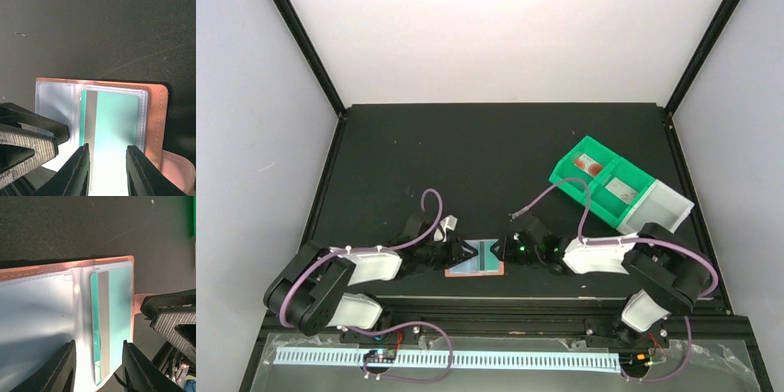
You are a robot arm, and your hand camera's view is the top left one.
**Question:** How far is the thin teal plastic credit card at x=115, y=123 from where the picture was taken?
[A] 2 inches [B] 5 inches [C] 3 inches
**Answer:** [B]

